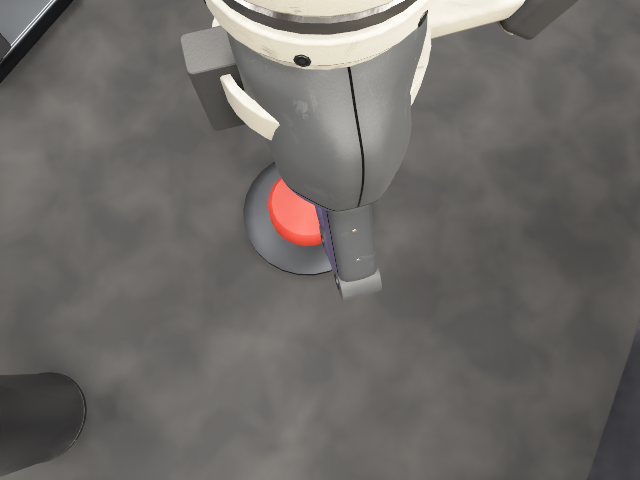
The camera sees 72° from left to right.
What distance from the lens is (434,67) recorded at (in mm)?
357

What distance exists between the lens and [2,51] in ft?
1.049

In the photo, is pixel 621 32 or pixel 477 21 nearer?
pixel 477 21

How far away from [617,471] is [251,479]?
0.233m

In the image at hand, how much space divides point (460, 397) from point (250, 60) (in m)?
0.256

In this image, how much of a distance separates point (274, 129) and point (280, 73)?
0.020 metres

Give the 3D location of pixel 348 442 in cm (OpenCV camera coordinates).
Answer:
(1.8, 12.8, 27.9)

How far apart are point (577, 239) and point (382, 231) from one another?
0.142 m

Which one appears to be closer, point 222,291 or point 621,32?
point 222,291

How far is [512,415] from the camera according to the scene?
0.286 metres

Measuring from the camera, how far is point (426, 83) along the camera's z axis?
35.3 cm

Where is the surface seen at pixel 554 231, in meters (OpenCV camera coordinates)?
(0.171, -0.006, 0.321)

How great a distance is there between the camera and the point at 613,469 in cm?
28.2

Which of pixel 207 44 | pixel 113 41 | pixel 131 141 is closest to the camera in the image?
pixel 207 44

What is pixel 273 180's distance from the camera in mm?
317

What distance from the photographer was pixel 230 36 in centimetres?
11.3

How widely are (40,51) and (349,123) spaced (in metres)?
0.354

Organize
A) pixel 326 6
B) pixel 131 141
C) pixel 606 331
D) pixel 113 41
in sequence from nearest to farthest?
pixel 326 6 → pixel 606 331 → pixel 131 141 → pixel 113 41

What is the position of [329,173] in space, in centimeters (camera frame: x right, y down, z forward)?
(0.3, -1.9, 12.4)

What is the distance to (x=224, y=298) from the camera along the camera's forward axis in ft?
0.992

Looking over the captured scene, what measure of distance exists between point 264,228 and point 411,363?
0.135 metres

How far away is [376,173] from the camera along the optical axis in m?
0.125

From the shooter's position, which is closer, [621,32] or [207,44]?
[207,44]
